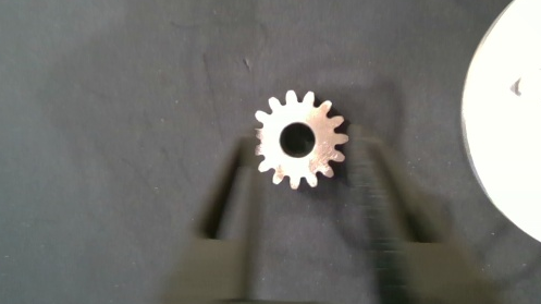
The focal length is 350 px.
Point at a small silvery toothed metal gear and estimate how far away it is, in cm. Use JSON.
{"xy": [300, 141], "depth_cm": 16.7}
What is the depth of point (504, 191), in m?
0.159
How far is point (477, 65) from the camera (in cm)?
15.6
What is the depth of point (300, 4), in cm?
16.7
